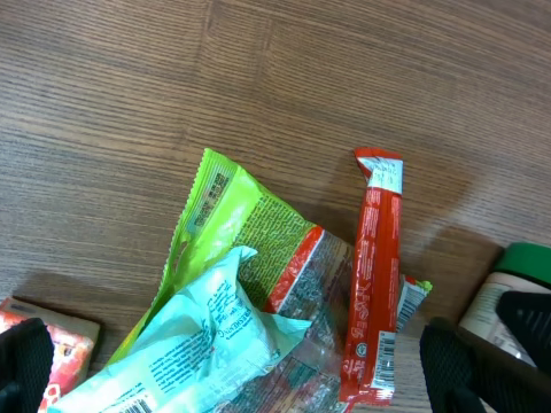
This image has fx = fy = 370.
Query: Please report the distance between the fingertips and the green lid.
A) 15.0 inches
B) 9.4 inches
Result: B
